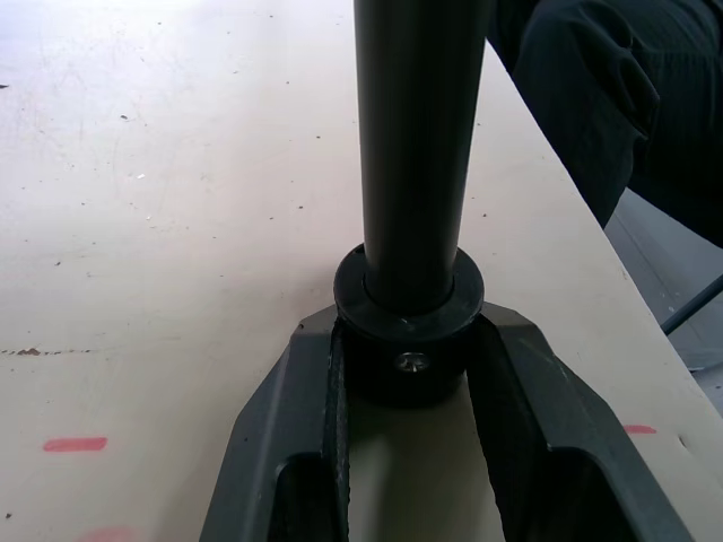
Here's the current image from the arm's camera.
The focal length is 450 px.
The distance between the lens and the spot at pixel 637,420 is 0.10 m.
Measured from the camera, the spot at pixel 183,26 is 0.23 m away.
The estimated distance from the spot at pixel 532,210 to the spot at pixel 183,26 is 0.20 m.
The distance between the camera and the spot at pixel 532,210 comes out to 0.14 m.
From the camera's viewpoint, the farther of the spot at pixel 32,451 and the spot at pixel 168,197 is the spot at pixel 168,197.
As far as I can tell, the spot at pixel 523,348 is 0.07 m from the camera.
The spot at pixel 84,309 appears at a camera distance of 0.11 m.
